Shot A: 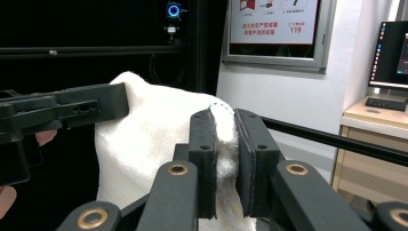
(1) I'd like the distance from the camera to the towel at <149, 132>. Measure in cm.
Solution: 16 centimetres
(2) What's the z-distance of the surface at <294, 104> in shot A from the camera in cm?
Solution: 133 centimetres
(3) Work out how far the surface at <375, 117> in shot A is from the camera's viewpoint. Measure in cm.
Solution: 112 centimetres
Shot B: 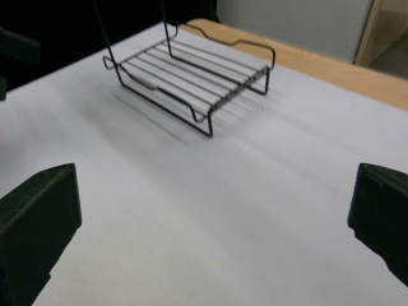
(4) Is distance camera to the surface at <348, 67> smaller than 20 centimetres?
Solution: no
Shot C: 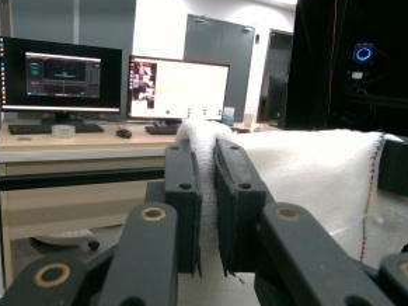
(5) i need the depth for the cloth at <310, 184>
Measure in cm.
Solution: 13 centimetres
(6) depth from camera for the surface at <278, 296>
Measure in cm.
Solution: 7 centimetres
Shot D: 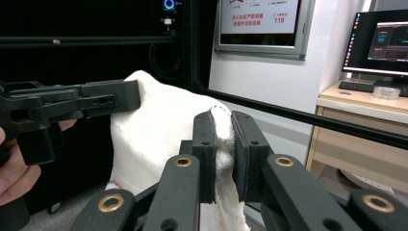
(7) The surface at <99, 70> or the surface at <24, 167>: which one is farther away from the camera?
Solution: the surface at <99, 70>
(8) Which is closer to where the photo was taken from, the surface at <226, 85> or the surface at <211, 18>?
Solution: the surface at <211, 18>
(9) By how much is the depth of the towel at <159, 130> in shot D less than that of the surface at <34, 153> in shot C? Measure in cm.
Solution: 97 centimetres
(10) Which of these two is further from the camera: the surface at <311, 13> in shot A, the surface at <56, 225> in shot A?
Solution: the surface at <56, 225> in shot A
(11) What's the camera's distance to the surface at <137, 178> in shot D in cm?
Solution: 17 centimetres
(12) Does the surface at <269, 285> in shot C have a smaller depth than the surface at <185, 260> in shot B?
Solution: yes
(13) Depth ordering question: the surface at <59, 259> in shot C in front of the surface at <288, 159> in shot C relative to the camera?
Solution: yes
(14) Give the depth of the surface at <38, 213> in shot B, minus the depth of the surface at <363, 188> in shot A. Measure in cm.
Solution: -116 centimetres
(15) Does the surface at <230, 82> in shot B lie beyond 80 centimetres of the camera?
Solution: no
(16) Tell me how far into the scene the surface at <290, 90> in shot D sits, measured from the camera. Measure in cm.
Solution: 122 centimetres
